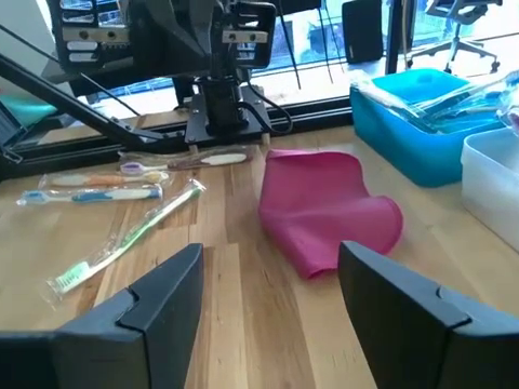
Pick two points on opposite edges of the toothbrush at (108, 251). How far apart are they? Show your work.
True span ≈ 19.4 cm
Endpoints: (54, 290), (201, 186)
Apparent span = sqrt((201 - 54)^2 + (290 - 186)^2) = 180 px
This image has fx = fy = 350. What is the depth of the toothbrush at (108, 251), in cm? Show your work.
Depth = focal length * true span / apparent span = 350 * 19.4 / 180 = 37.7 cm
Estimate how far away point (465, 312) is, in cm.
6.4
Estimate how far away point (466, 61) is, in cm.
300.4
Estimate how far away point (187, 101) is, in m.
0.680
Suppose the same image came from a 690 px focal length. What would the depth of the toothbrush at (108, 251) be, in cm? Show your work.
Depth = focal length * true span / apparent span = 690 * 19.4 / 180 = 74.4 cm
